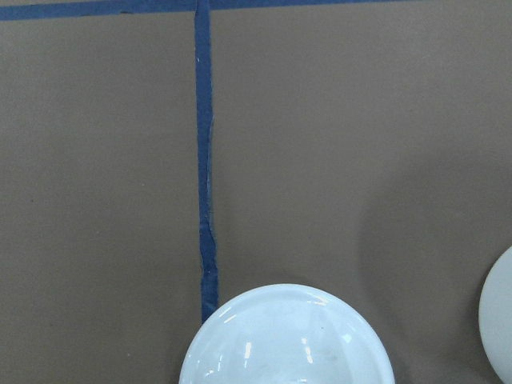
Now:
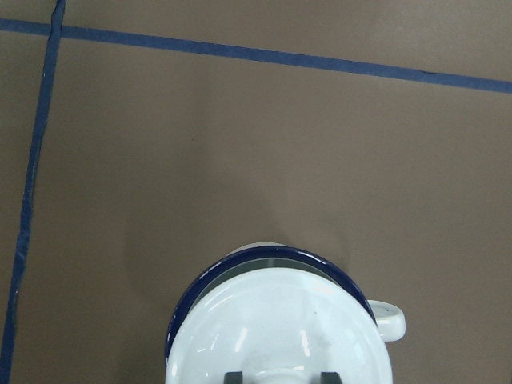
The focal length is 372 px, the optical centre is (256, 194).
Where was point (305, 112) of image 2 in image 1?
out of view
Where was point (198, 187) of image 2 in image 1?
[432, 171]
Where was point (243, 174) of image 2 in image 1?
[487, 142]
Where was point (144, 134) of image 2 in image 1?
[345, 113]
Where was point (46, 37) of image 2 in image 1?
[192, 13]
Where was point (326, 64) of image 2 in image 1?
out of view
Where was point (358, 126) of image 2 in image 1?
out of view
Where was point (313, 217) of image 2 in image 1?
out of view
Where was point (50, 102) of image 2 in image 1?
[214, 94]
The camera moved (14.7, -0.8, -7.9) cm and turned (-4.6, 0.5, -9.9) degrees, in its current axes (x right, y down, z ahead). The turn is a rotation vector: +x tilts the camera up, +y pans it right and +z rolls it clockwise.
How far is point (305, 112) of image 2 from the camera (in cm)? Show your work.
In image 1: out of view, so can't triangulate
Estimated depth: about 29.7 cm
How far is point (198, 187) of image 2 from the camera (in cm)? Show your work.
In image 1: (432, 171)
Lens distortion: small
With the camera's turn undone = (432, 171) rotated by (4.6, -0.5, 9.9) degrees = (433, 172)
Disparity in x = 433 - 198 = 235 px
Pixels from centre = 433 - 256 = 177 px
Depth = (focal length * move right - pixels from centre * move ahead) / disparity = (372 * 14.7 - 177 * (-7.9)) / 235 = (5468.4 - (-1398.3)) / 235 = 6866.7 / 235 = 29.2 cm
